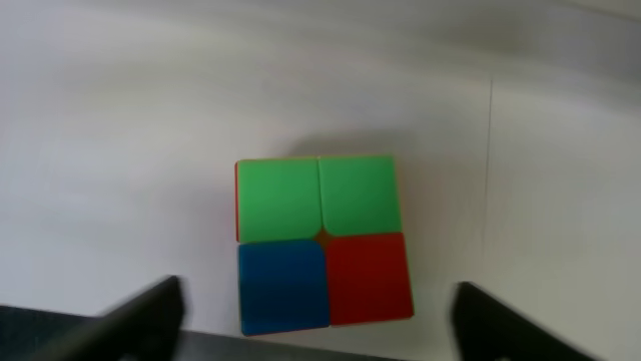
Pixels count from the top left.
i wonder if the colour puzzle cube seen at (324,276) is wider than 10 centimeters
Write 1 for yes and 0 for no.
0
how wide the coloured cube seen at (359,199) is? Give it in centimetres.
2.6
